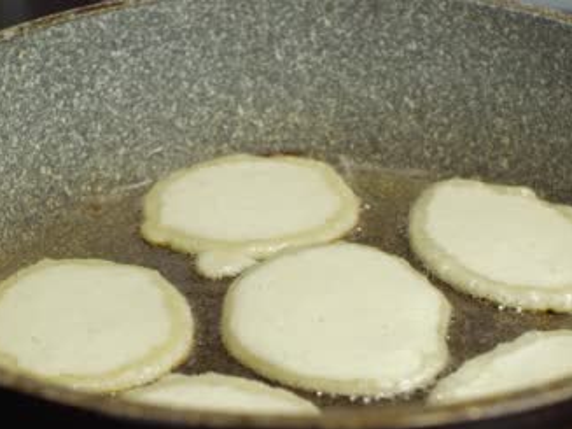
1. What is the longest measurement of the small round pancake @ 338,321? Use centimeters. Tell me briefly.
It's about 7.0 centimeters long.
